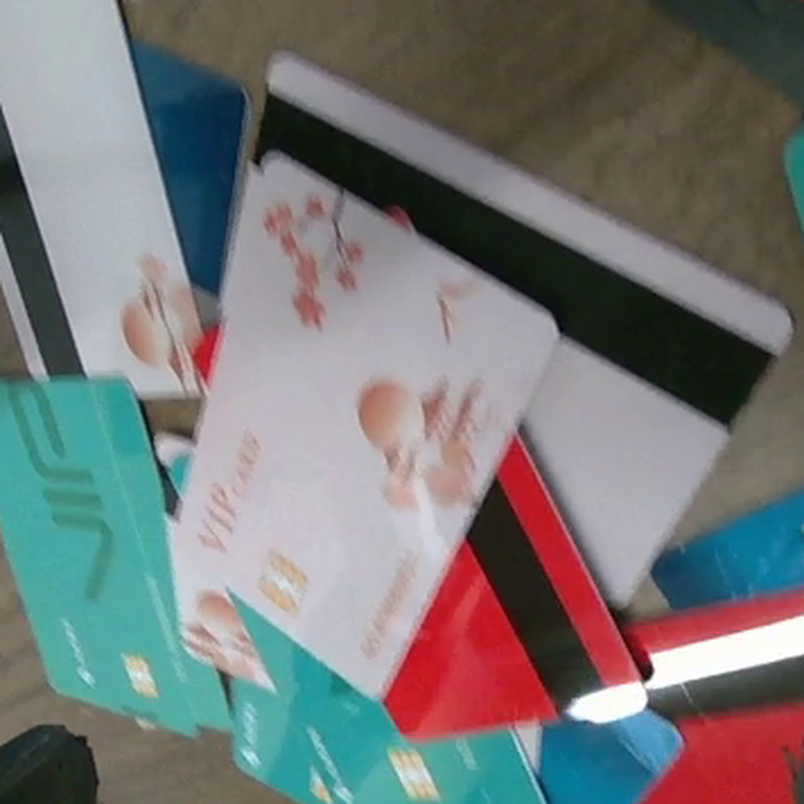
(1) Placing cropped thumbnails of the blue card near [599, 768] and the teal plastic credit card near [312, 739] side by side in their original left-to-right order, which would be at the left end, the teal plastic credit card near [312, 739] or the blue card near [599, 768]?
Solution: the teal plastic credit card
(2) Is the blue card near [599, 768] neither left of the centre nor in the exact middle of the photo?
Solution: yes
